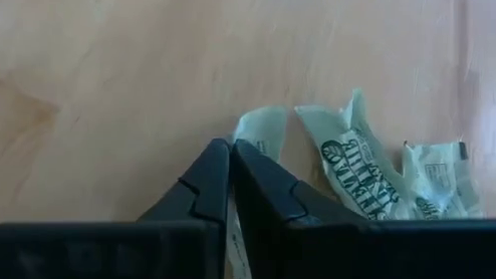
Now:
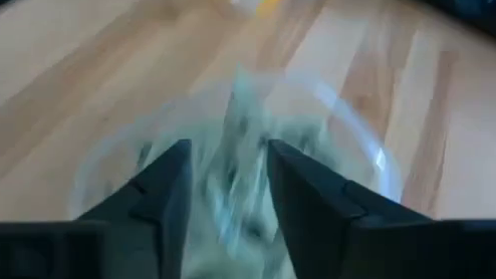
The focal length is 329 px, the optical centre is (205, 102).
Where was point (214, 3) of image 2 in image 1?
out of view
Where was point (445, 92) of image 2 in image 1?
out of view
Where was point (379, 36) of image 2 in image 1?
out of view
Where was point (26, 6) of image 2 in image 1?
out of view
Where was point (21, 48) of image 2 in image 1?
out of view
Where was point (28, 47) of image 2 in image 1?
out of view
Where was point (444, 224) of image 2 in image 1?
on the gripper
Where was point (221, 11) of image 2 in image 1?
out of view
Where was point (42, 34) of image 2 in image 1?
out of view
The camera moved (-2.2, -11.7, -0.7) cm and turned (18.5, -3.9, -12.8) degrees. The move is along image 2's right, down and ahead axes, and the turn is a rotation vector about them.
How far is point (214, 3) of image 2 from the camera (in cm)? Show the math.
Same point in image 1: out of view, so can't triangulate
Estimated depth ≈ 28.0 cm
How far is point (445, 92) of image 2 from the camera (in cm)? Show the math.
Same point in image 1: out of view, so can't triangulate
Estimated depth ≈ 27.7 cm
